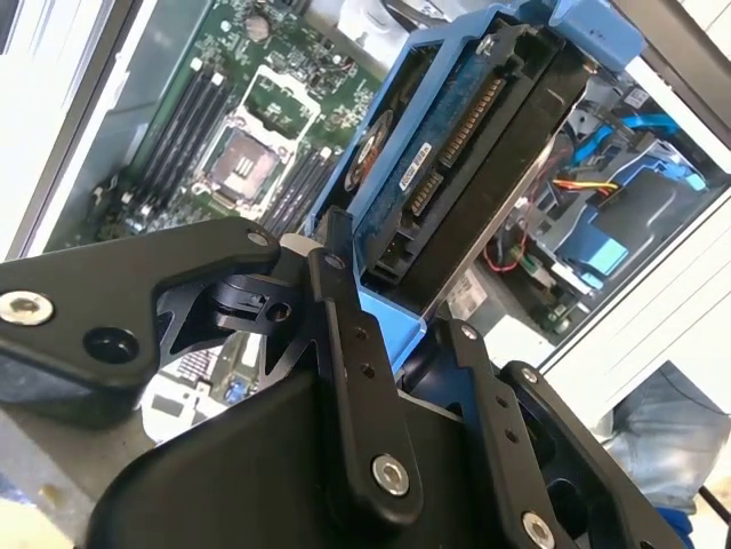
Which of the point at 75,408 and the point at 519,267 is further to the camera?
the point at 519,267

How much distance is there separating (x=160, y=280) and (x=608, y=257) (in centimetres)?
37.2

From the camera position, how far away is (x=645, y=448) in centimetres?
101.8

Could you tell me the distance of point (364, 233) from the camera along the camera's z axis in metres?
0.150

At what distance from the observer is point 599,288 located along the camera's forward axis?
38.1 centimetres

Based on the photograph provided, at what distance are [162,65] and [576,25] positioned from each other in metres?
0.367

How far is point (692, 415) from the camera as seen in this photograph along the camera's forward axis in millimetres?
998

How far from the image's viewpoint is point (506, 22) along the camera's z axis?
0.430ft

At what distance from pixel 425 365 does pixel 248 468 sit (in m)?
0.065

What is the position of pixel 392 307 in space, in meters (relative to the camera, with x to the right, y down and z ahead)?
(0.008, 0.010, 0.126)

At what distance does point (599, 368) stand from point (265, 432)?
2.236ft

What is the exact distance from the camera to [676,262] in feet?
1.182

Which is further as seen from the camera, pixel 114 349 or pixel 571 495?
pixel 571 495

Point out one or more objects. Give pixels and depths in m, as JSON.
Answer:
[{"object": "disk", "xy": [457, 172], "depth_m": 0.127}]

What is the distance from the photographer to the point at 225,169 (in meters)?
0.461

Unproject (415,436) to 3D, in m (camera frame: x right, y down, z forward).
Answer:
(0.010, 0.031, 0.085)

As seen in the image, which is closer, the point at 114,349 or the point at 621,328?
the point at 114,349

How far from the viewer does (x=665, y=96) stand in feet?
0.991
